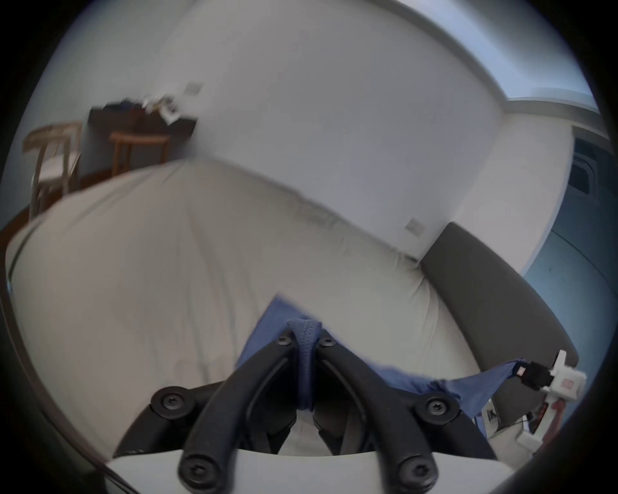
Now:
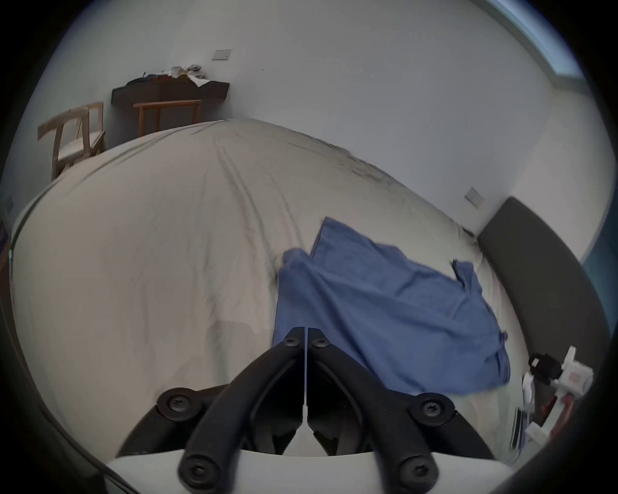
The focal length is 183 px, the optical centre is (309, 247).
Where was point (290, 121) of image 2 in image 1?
[248, 163]
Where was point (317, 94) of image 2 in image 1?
[274, 139]
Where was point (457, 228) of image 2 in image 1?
[398, 256]
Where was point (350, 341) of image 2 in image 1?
hidden
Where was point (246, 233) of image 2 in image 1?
[216, 283]
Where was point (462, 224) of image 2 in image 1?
[404, 251]
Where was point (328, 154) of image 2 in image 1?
[280, 199]
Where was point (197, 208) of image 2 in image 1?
[178, 262]
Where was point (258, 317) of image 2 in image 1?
[230, 340]
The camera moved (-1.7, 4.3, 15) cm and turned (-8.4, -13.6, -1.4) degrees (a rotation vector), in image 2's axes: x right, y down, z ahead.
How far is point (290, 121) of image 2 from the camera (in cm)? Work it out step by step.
In image 1: (248, 163)
Lens distortion: too large to triangulate
Depth ≈ 108.6 cm
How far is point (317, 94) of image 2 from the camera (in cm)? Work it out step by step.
In image 1: (274, 139)
Lens distortion: too large to triangulate
Depth ≈ 92.4 cm
